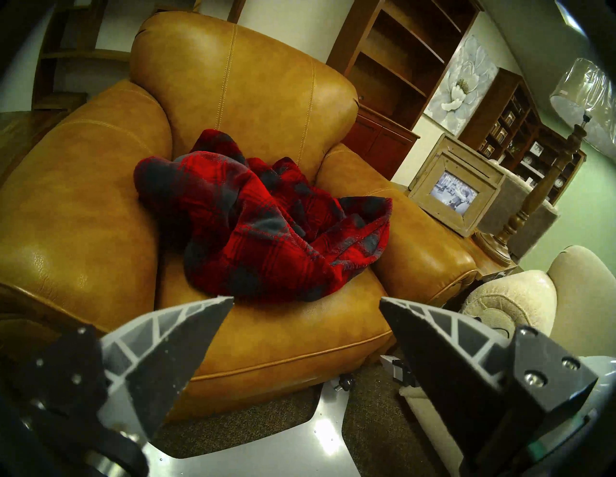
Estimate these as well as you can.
Input: How far do you reckon the blanket at (262, 220) is from the spot at (489, 147) (m)?
Output: 3.825 meters or so.
Input: please estimate depth for the blanket at (262, 220)
Use m.
Output: 0.345 meters.
Input: So how far away from us is the spot at (469, 37) in this picture (m)?
Output: Roughly 1.776 meters from the viewpoint.
Input: how far the spot at (134, 288) from the spot at (162, 155)
Use m.
Output: 0.356 meters
Input: How far does the spot at (226, 390) lie from the point of view of this shot (m)?
Output: 0.334 meters.
Input: How far is the spot at (507, 260) to the spot at (469, 37) (m)?
Output: About 2.380 meters, straight-line.
